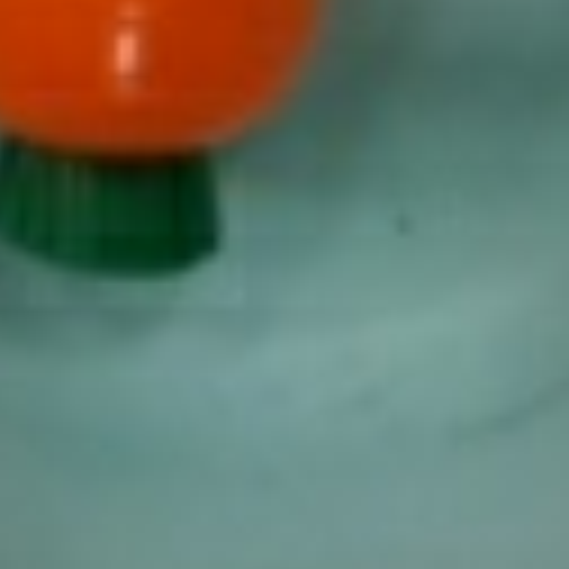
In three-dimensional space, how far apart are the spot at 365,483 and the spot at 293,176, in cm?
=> 3.3 cm
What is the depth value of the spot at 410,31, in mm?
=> 137 mm
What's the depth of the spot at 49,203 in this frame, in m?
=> 0.117 m
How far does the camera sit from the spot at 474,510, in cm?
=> 13.2 cm
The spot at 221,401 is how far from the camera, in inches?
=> 5.7 in
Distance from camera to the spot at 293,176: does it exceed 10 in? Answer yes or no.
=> no
